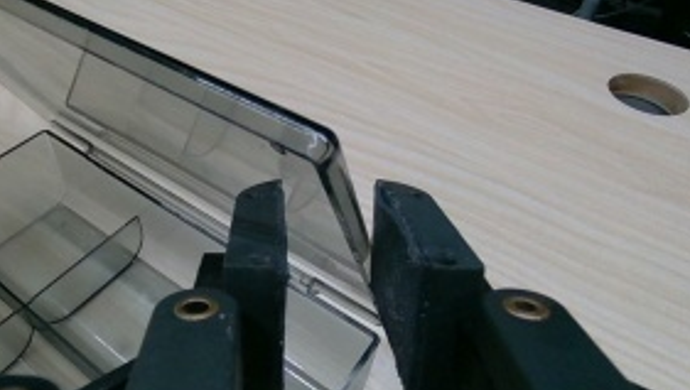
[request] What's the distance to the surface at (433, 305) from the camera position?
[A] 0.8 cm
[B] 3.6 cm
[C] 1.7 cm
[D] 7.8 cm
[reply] [D]
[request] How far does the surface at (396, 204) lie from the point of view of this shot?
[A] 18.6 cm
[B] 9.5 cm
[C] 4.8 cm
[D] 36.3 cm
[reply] [B]
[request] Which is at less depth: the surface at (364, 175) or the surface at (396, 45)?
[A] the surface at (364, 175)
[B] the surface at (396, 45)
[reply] [A]
